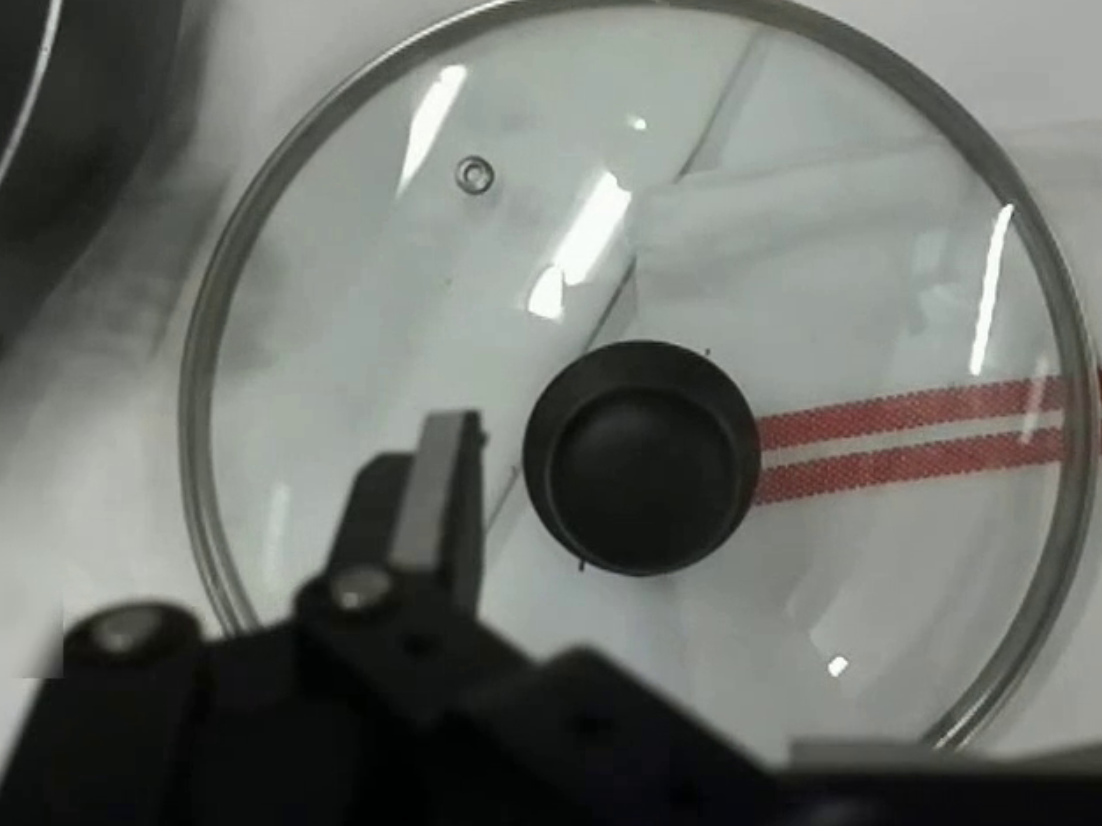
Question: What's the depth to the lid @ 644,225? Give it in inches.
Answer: 14.1

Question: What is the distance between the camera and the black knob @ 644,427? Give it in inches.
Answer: 11.9

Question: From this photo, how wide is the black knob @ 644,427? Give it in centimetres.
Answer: 5.6

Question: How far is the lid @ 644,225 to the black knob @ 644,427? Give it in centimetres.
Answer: 7.6

